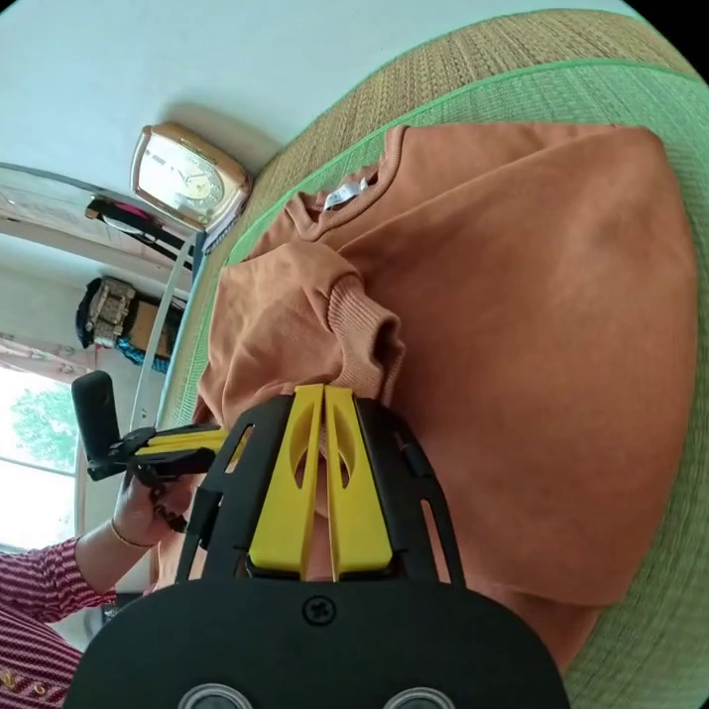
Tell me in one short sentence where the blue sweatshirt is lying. The sweatshirt is orange-brown, not blue, and it is lying on a woven mat.
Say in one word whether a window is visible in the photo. Yes
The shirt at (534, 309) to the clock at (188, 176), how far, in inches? 36.1
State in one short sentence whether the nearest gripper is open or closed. The nearest gripper is closed or very nearly closed.
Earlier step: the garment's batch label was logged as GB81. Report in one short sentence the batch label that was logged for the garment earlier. The garment's batch label was logged as GB81.
